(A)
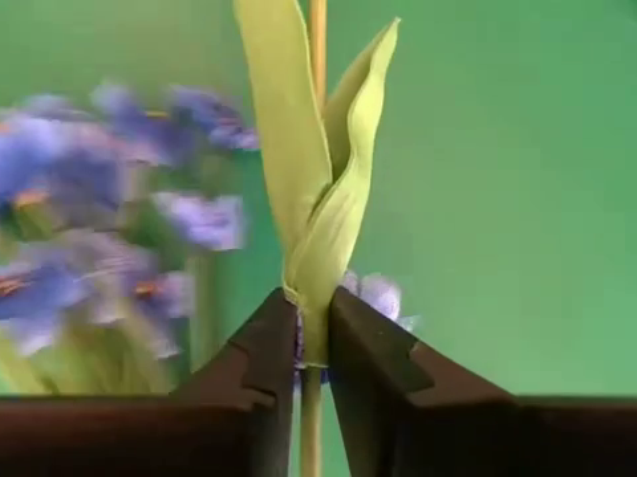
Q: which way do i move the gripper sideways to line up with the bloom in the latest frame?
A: left
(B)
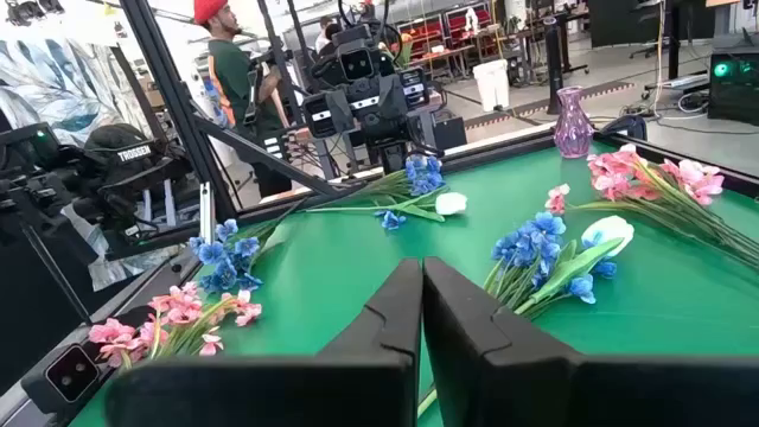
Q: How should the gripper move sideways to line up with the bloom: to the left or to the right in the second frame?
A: right
